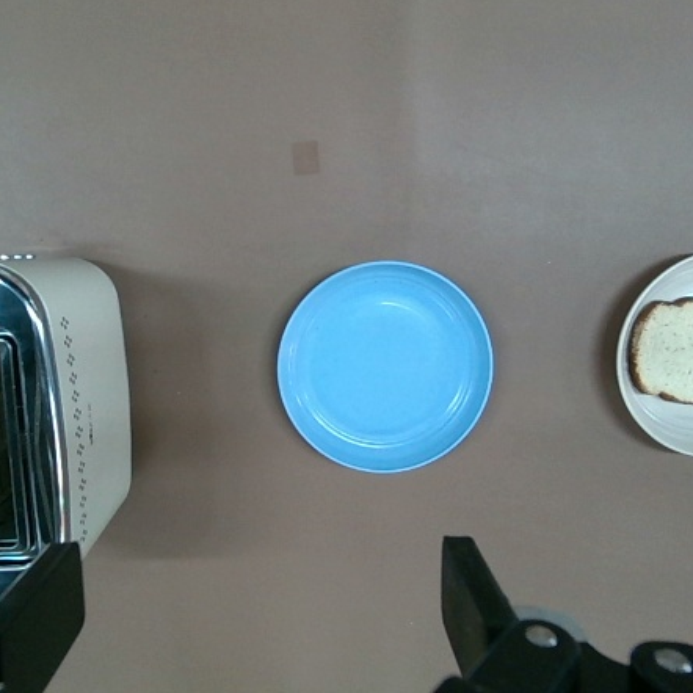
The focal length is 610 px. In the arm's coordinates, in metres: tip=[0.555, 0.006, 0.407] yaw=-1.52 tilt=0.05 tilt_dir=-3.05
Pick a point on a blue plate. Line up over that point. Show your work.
Blue plate: pixel (384, 351)
Where the gripper would land: (292, 332)
Offset right in the image ≈ 0.086 m
Offset up in the image ≈ -0.023 m
Image right, in the arm's axes = (cos(yaw), sin(yaw)) = (cos(-1.52), sin(-1.52)) = (0.051, -0.999)
Image up, in the arm's axes = (-sin(yaw), cos(yaw)) = (0.999, 0.051)
Move = offset right × image right + offset up × image up = 0.086 × (0.051, -0.999) + (-0.023) × (0.999, 0.051) = (-0.019, -0.087) m
Goal = tip + move = (0.555, 0.006) + (-0.019, -0.087) = (0.536, -0.081) m
Length of the move = √((-0.019)² + (-0.087)²) = 0.089 m
Lined up before the move (within 0.02 m)? 0.089 ≥ 0.02, so no
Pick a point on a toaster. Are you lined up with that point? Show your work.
Toaster: pixel (11, 341)
Where the gripper would land: (292, 332)
Offset right in the image ≈ -0.177 m
Offset up in the image ≈ 0.023 m
Image right, in the arm's axes = (cos(yaw), sin(yaw)) = (cos(-1.52), sin(-1.52)) = (0.051, -0.999)
Image up, in the arm's axes = (-sin(yaw), cos(yaw)) = (0.999, 0.051)
Move = offset right × image right + offset up × image up = -0.177 × (0.051, -0.999) + 0.023 × (0.999, 0.051) = (0.014, 0.178) m
Goal = tip + move = (0.555, 0.006) + (0.014, 0.178) = (0.569, 0.184) m
Length of the move = √(0.014² + 0.178²) = 0.179 m
Lined up (within 0.02 m)? 0.179 ≥ 0.02, so no
